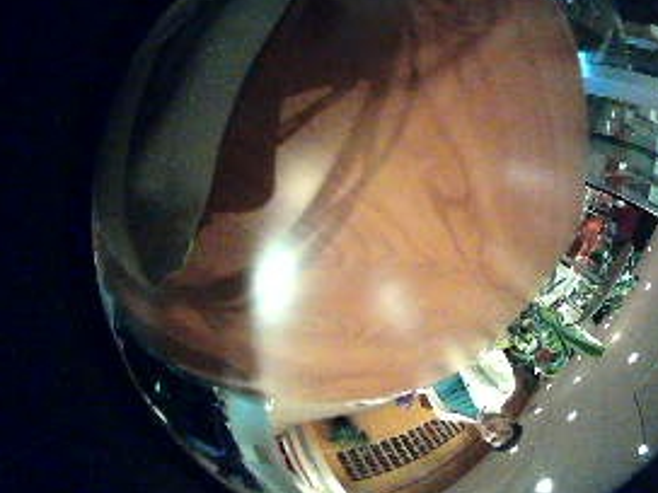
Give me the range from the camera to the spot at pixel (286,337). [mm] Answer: Somewhere near 145 millimeters.
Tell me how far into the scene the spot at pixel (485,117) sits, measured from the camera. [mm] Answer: That's 61 millimeters.
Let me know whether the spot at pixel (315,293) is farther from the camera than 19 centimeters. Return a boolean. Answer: false
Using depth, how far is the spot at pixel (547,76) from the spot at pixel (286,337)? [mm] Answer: Looks like 309 millimeters.
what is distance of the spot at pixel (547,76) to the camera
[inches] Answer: 1.0 inches or so.
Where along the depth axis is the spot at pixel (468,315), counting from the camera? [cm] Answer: Estimated at 19.0 centimeters.
